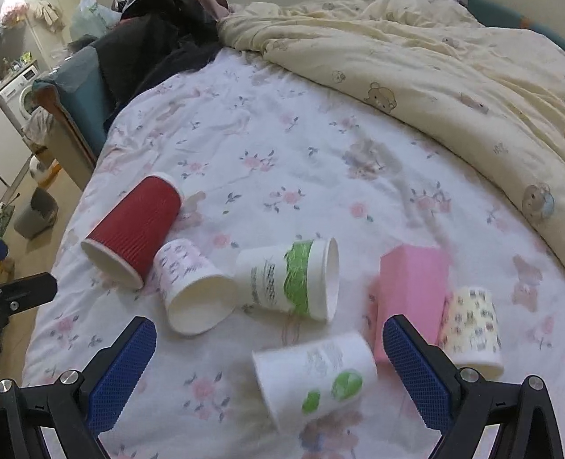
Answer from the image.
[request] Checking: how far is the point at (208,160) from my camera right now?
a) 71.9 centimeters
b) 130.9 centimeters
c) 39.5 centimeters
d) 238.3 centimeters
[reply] c) 39.5 centimeters
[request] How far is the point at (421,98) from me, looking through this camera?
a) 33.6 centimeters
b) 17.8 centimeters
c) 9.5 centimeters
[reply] a) 33.6 centimeters
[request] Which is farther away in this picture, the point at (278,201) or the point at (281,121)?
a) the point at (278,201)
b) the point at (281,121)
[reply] b) the point at (281,121)
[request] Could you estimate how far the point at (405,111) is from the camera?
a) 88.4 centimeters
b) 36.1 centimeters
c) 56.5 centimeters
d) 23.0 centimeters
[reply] b) 36.1 centimeters
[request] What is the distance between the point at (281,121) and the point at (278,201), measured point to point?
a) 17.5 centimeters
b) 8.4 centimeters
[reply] a) 17.5 centimeters
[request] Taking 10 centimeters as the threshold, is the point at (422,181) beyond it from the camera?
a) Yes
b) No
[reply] a) Yes
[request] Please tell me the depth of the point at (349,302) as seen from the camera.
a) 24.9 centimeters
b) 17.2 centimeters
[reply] a) 24.9 centimeters
